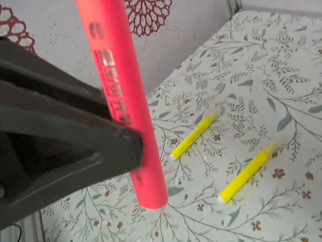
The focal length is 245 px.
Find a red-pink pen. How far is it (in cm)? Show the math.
Location: (119, 79)
Edge pixels: (98, 71), (137, 60)
Apparent size = sqrt((137 - 98)**2 + (71 - 60)**2) = 41 px
Physical size ~ 1.5 cm
Depth = focal length * physical size / apparent size = 245 * 1.5 / 41 = 9.0 cm
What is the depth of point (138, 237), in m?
0.398
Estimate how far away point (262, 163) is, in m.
0.370
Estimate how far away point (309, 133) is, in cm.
37.0
